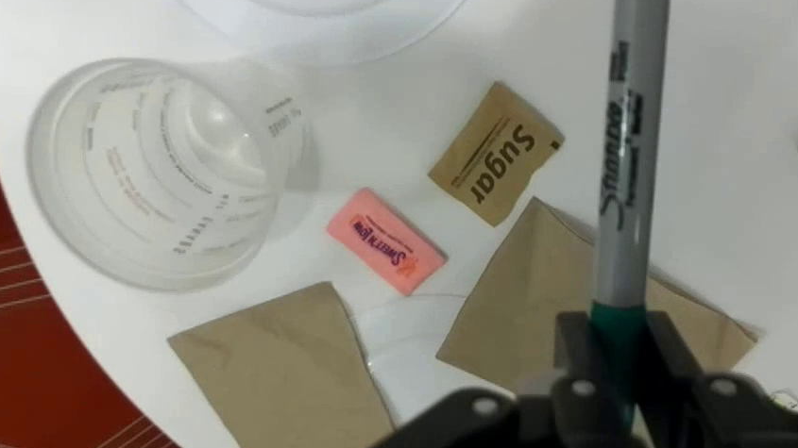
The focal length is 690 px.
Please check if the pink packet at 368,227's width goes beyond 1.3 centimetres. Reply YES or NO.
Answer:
YES
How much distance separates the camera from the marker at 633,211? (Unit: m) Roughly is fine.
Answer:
About 0.15 metres
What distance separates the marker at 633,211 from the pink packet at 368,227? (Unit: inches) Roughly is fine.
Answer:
About 10 inches
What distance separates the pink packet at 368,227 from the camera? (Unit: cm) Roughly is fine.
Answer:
About 39 centimetres
